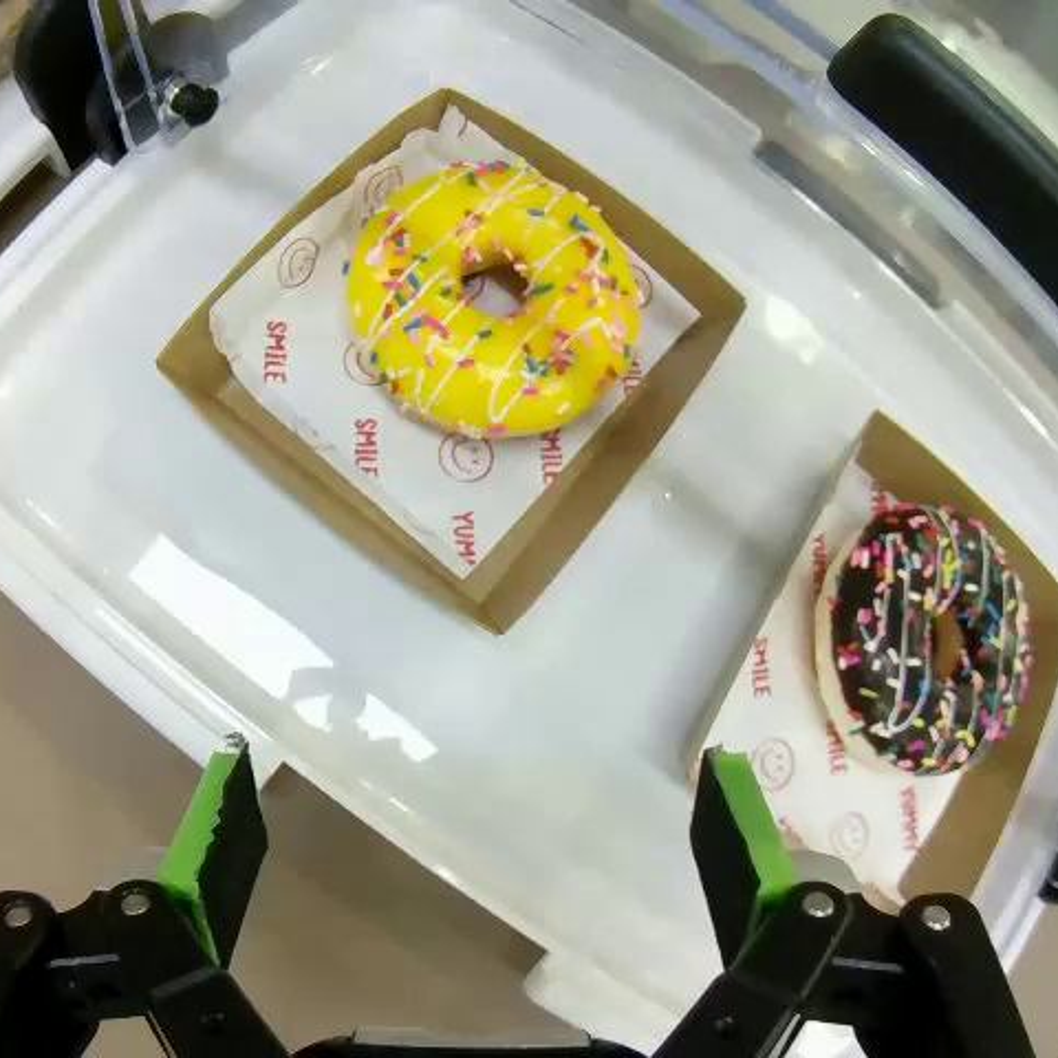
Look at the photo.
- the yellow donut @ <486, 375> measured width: 8.9 cm
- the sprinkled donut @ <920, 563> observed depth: 22.9 cm
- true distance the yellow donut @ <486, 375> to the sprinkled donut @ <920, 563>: 15.4 cm
